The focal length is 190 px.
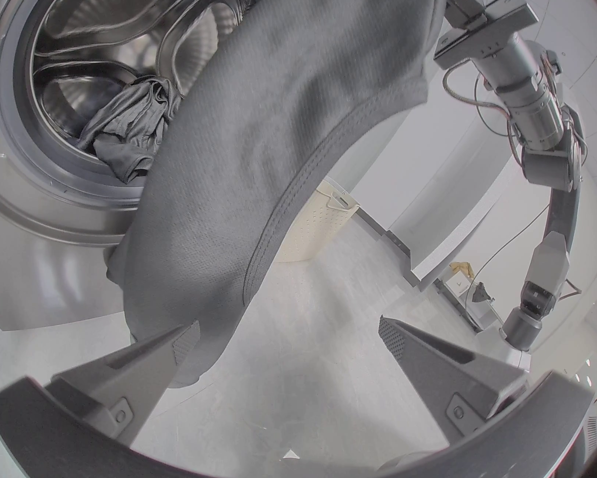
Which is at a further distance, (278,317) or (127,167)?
(278,317)

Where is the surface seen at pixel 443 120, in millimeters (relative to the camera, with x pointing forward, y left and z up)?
(1704, -1756, 1360)

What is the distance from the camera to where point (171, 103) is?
0.229 m

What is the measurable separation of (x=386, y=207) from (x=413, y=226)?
17.34 inches

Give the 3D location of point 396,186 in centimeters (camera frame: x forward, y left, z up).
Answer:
(215.9, -121.3, 62.6)

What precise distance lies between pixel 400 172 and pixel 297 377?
2377 mm

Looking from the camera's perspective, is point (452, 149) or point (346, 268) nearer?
point (346, 268)

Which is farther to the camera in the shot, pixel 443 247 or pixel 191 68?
pixel 443 247

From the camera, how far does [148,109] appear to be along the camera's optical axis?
0.209 metres

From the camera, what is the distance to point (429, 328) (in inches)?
46.72

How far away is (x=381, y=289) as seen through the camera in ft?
3.885

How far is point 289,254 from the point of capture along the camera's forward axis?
76.9 cm

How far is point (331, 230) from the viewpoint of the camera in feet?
2.711

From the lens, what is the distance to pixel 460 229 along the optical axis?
137.0 centimetres

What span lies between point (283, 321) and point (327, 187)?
659mm

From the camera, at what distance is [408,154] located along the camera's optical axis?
2008 millimetres

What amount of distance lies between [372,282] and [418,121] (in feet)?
6.770

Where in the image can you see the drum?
(117, 31)
